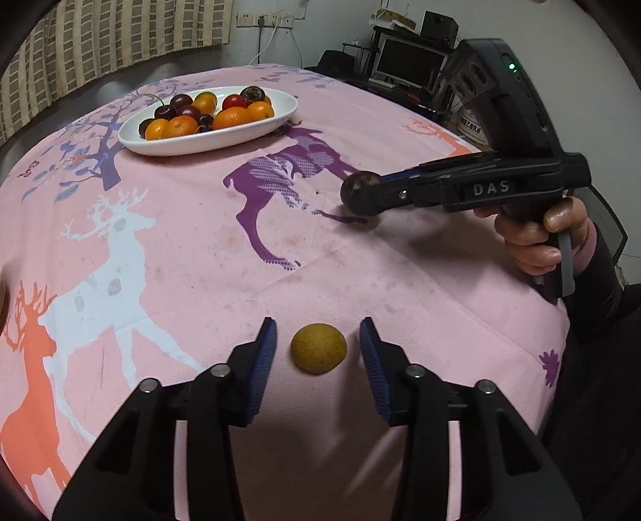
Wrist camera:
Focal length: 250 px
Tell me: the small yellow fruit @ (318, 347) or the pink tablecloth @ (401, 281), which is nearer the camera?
small yellow fruit
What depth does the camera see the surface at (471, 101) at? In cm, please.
13.0
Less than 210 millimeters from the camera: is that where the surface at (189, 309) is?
yes
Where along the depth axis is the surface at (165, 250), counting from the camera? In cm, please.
15.3
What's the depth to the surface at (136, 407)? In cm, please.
5.3
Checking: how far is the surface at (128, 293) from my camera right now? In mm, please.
128
